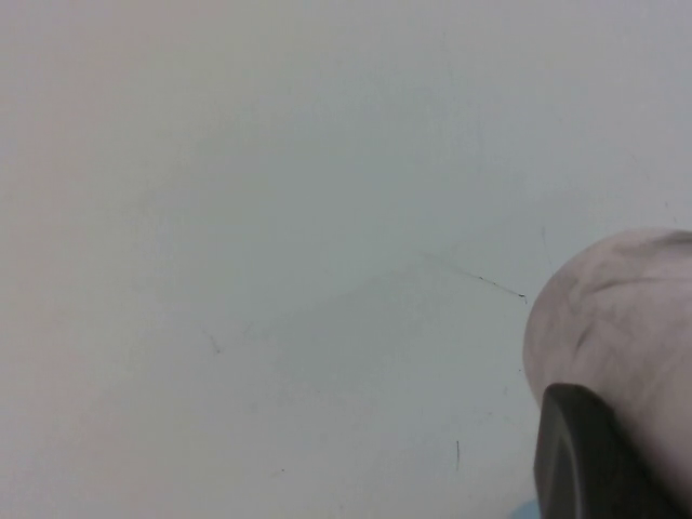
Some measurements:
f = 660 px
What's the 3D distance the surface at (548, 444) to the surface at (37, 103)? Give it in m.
about 0.231 m
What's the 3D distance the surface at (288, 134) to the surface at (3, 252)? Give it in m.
about 0.122 m
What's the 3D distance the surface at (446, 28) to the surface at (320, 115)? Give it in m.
about 0.067 m
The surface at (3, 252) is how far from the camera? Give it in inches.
about 10.3 in
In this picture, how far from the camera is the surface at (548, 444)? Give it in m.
about 0.116 m
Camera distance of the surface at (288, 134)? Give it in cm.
about 27.6 cm
